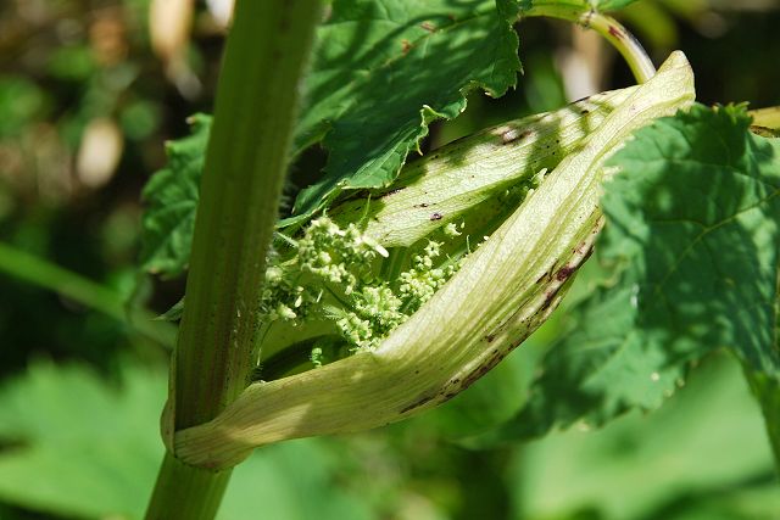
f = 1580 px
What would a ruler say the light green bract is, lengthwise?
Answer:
The maximum extent of the light green bract is roughly 10.0 centimeters.
